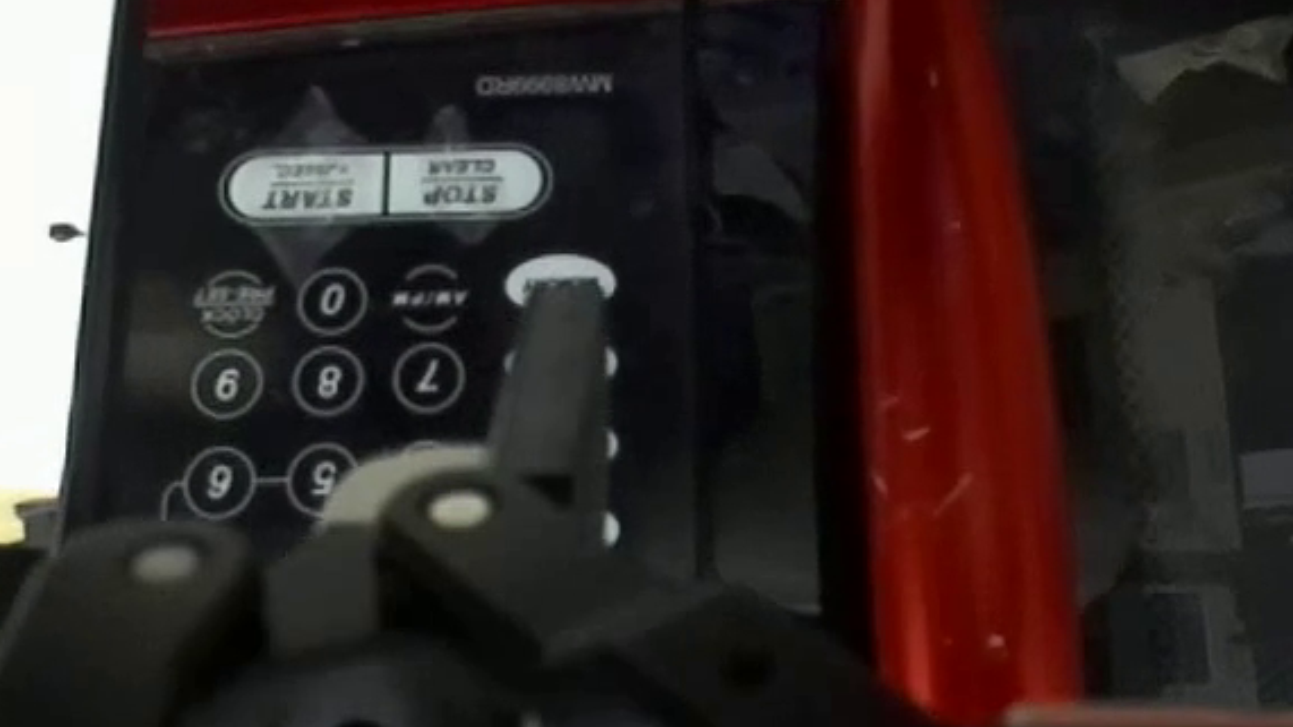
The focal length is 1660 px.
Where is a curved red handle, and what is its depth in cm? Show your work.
Position in the image: (974, 619)
Edges: (855, 297), (1038, 282)
Size in pixels = √((1038 − 855)² + (297 − 282)²) = 184 px
Real size ≈ 2.6 cm
Distance = focal length × real size ÷ size in pixels = 1660 × 2.6 ÷ 184 = 23.5 cm
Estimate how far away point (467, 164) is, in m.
0.28
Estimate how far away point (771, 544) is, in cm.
25.7
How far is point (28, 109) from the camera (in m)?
0.50
